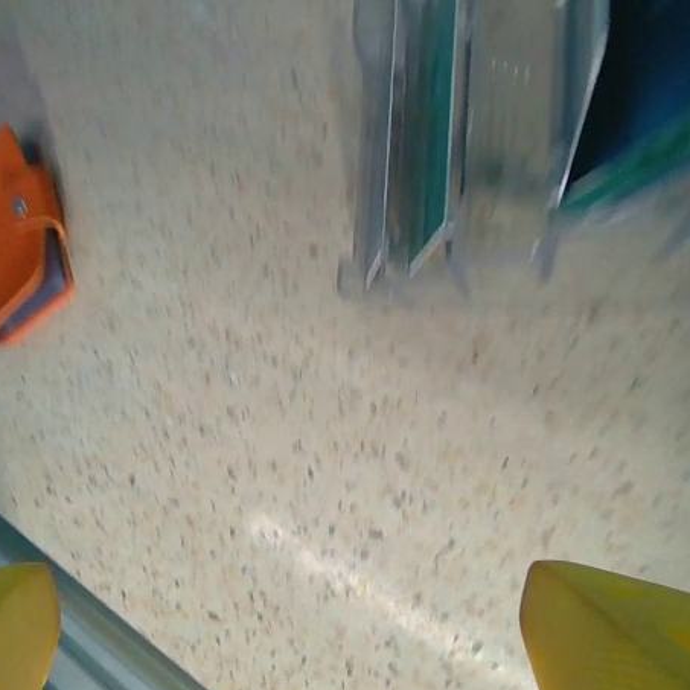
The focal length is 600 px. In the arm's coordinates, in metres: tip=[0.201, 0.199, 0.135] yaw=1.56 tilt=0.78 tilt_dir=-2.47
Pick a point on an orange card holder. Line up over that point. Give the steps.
Orange card holder: at (11, 220)
Going straight down, the gripper lands at: (483, 514)
Gap right in the image ≈ -0.233 m
Gap up in the image ≈ 0.143 m
Image right, in the arm's axes = (cos(yaw), sin(yaw)) = (cos(1.56), sin(1.56)) = (0.011, 1.000)
Image up, in the arm's axes = (-sin(yaw), cos(yaw)) = (-1.000, 0.011)
Move = gap right × image right + gap up × image up = -0.233 × (0.011, 1.000) + 0.143 × (-1.000, 0.011) = (-0.146, -0.231) m
Target = tip + move = (0.201, 0.199) + (-0.146, -0.231) = (0.055, -0.032) m
Distance to move = √((-0.146)² + (-0.231)²) = 0.273 m
Lined up before the move (within 0.02 m)? 0.273 ≥ 0.02, so no
